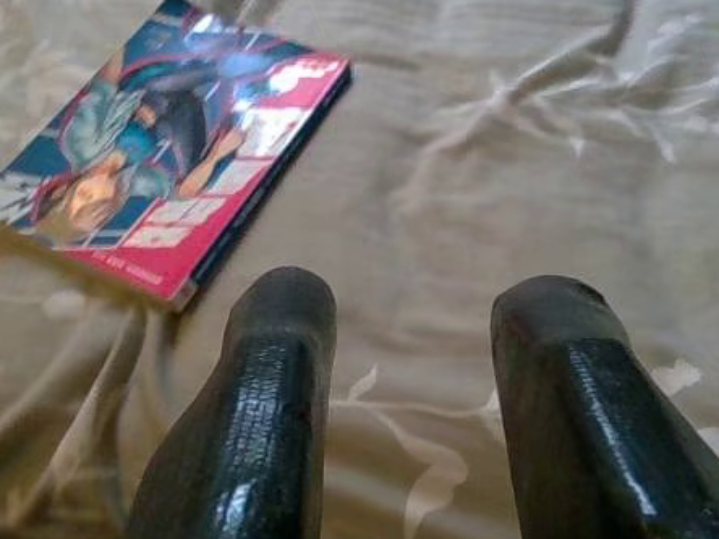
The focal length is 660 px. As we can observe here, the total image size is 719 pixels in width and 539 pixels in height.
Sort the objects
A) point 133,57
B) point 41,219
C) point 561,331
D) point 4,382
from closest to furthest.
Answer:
point 561,331
point 4,382
point 41,219
point 133,57

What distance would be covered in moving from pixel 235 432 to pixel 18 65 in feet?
1.715

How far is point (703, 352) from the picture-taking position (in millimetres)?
334

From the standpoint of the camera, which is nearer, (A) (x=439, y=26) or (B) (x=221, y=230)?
(B) (x=221, y=230)

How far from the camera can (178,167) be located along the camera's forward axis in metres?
0.412

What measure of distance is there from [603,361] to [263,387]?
0.037 m

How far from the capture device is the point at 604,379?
0.068m

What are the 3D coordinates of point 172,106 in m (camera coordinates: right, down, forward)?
(-0.126, -0.111, 0.438)

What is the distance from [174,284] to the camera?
36.6 cm

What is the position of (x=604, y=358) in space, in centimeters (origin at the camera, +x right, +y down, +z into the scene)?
(2.7, 1.0, 7.1)

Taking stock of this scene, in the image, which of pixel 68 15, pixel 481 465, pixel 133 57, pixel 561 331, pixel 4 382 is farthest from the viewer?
pixel 68 15

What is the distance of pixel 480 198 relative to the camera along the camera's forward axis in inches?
15.67

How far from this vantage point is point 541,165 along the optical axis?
0.408 m

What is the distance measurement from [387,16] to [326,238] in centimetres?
20.3

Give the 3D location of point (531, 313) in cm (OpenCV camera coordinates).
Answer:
(2.4, 0.6, 8.9)

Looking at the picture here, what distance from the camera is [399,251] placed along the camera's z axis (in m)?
0.383

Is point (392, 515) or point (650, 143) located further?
point (650, 143)

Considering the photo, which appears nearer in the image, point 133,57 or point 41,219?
point 41,219

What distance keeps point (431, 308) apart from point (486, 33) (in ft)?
0.763

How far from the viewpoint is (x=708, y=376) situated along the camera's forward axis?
327mm

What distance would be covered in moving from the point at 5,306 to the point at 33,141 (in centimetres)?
11.3

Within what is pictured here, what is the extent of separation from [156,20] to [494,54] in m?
0.249

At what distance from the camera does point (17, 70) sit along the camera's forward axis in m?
0.487
